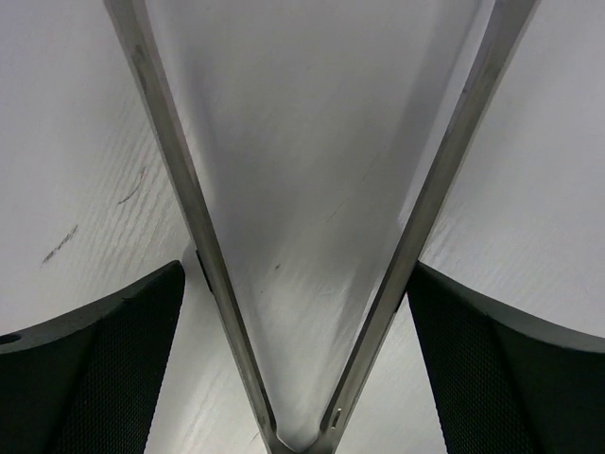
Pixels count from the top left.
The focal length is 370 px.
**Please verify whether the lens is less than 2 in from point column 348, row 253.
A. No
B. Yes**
A.

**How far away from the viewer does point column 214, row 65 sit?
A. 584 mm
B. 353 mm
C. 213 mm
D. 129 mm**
D.

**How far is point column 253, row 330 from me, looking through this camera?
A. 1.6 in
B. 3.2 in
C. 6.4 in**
C.

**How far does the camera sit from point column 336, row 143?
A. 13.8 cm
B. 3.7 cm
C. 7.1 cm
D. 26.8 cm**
A.

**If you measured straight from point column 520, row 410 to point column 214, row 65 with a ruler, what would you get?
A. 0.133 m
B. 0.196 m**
A.

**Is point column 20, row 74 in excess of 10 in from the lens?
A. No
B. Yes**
A.

